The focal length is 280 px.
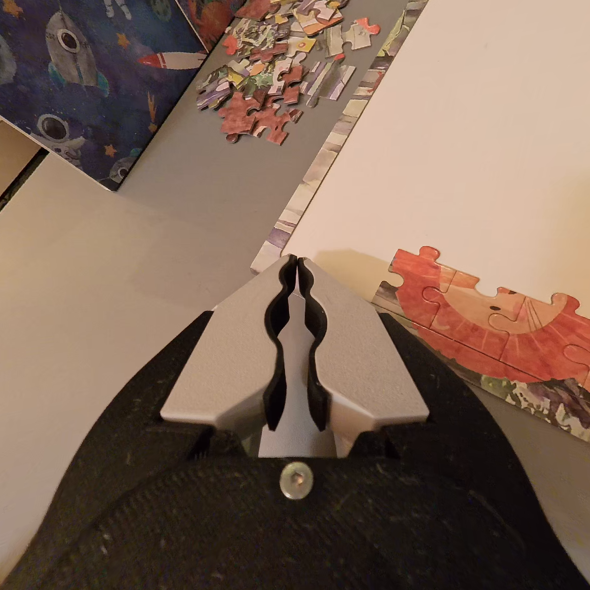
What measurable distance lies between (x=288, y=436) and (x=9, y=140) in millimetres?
406

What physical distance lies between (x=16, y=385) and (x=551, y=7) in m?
0.43

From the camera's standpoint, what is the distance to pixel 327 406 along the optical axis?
7.2 cm

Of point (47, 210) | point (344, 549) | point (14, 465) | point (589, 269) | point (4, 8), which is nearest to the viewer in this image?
point (344, 549)

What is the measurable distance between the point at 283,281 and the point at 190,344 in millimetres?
46

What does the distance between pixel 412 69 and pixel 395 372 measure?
8.34 inches

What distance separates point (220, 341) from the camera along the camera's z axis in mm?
86

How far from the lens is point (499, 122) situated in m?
0.16

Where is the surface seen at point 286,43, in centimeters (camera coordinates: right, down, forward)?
(-0.6, -19.9, 21.8)

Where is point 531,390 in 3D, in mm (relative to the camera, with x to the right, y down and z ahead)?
(104, 42, 121)

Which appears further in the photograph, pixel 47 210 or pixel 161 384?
pixel 47 210

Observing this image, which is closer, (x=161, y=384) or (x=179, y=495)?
(x=179, y=495)

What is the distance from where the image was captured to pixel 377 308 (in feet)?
0.49

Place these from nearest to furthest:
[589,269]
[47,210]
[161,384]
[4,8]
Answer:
1. [161,384]
2. [589,269]
3. [4,8]
4. [47,210]

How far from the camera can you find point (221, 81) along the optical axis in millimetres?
228

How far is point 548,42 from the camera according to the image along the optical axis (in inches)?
6.41

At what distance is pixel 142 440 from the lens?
61 millimetres

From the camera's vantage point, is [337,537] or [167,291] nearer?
[337,537]

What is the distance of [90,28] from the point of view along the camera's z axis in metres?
0.18

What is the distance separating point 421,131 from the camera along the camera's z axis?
0.17m

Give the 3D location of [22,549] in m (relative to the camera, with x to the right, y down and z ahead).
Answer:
(-0.154, 0.143, 0.165)

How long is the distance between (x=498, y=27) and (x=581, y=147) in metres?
0.10

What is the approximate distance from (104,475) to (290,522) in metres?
0.04
